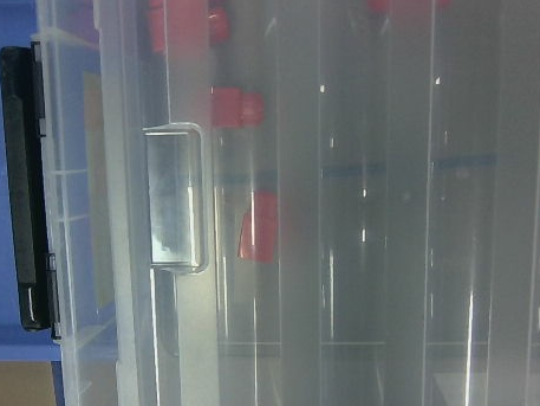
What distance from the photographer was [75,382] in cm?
30.7

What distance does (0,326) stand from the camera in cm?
48.9

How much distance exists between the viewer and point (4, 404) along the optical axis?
0.501 m

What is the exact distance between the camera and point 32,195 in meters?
0.327

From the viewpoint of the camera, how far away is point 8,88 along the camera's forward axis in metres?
0.322

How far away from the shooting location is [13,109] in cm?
32.2

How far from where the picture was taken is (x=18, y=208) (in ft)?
1.080

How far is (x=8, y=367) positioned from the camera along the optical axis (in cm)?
49.6

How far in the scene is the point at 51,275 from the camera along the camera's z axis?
31.7cm
